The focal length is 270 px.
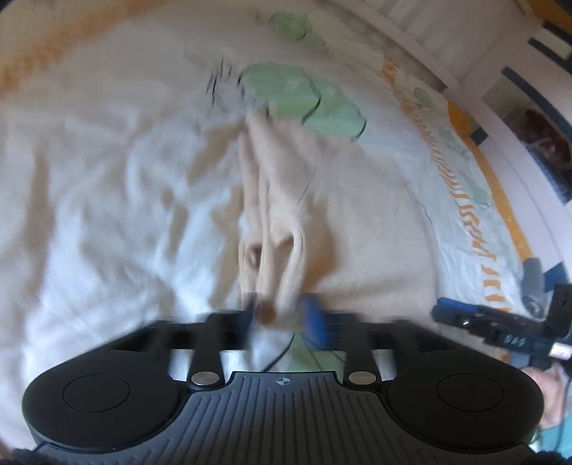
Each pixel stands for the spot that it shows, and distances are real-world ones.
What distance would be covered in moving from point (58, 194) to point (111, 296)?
8.8cm

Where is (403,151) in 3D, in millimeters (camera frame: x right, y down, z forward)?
(230, -165, 452)

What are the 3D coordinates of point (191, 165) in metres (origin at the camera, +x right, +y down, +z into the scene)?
(-0.076, -0.061, 0.208)

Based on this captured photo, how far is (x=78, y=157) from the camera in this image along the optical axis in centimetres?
15.7

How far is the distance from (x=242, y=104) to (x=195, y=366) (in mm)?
313

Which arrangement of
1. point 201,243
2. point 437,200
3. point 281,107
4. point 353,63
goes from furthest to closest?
point 353,63, point 437,200, point 281,107, point 201,243

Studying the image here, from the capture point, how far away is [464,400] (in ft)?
0.149

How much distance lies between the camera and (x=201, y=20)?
419 mm

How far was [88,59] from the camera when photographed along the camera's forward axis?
21.8 cm

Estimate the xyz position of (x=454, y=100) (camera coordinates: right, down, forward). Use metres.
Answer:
(0.893, -0.715, 1.029)

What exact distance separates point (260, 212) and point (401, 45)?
125.1 centimetres

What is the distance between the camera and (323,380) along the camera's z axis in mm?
62

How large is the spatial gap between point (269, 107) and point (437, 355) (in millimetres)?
337

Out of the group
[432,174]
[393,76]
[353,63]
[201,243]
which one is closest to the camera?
[201,243]

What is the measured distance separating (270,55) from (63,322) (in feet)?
1.815

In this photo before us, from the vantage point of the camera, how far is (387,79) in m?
0.845

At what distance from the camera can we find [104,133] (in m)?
0.180

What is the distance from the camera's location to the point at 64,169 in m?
0.147

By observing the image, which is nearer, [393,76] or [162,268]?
[162,268]

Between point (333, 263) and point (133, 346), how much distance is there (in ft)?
0.433

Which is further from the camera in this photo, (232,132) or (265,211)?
(232,132)

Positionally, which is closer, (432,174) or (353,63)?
(432,174)

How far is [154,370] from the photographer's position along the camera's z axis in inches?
2.36
